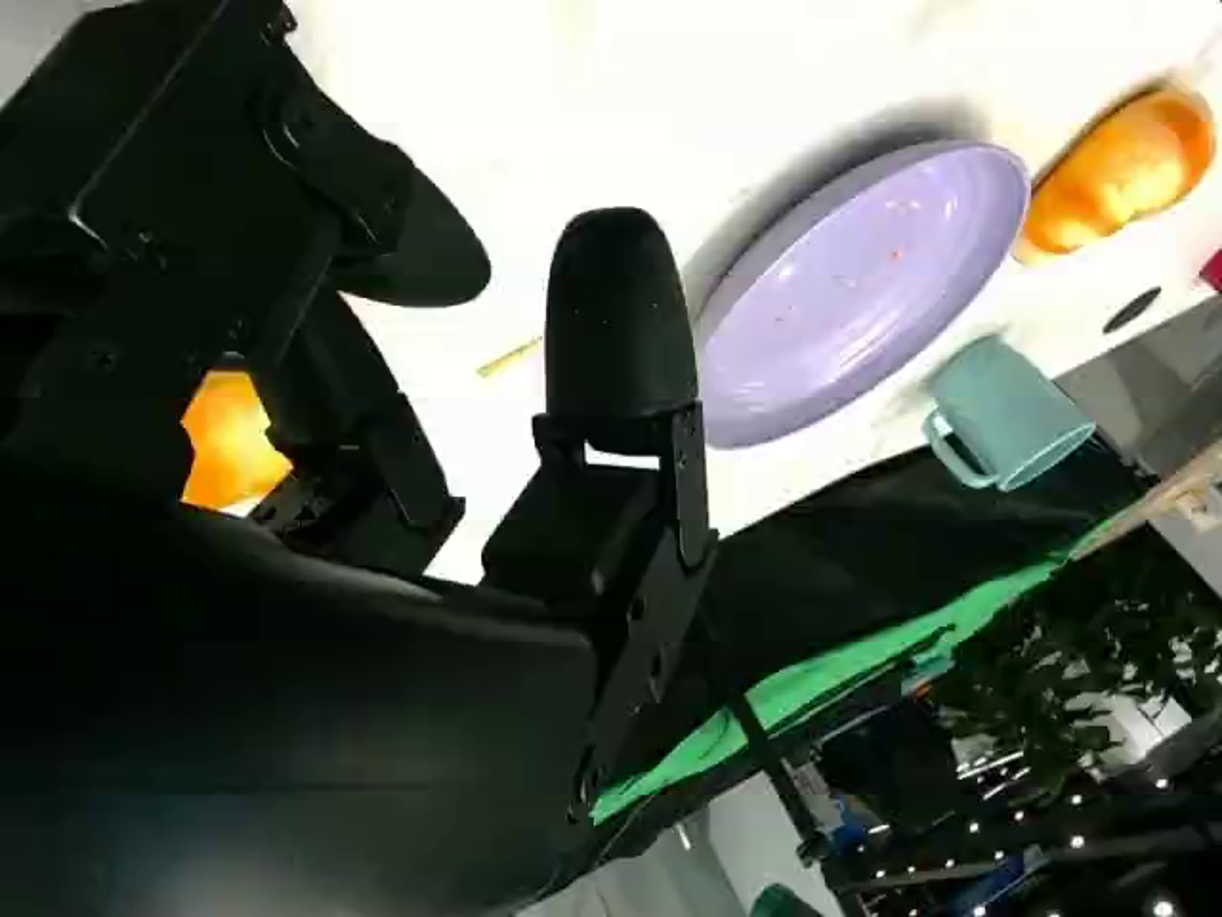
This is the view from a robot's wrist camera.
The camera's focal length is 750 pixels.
Could a parallel gripper set to 7 inches close around the mug?
Yep.
which of the mug and the green cloth at (804, 686) does the camera see from farther away
green cloth
